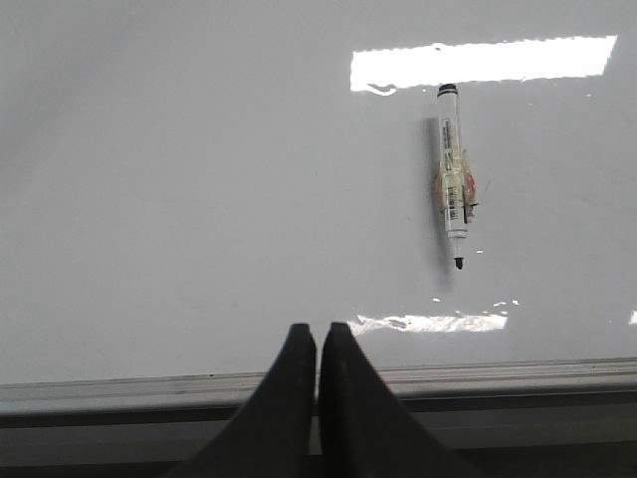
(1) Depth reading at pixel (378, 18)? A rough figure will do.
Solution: Close to 413 mm.
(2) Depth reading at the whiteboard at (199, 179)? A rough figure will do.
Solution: Close to 369 mm.
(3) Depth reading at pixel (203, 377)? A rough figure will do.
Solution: Close to 327 mm.
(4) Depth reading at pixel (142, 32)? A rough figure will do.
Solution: Close to 407 mm.
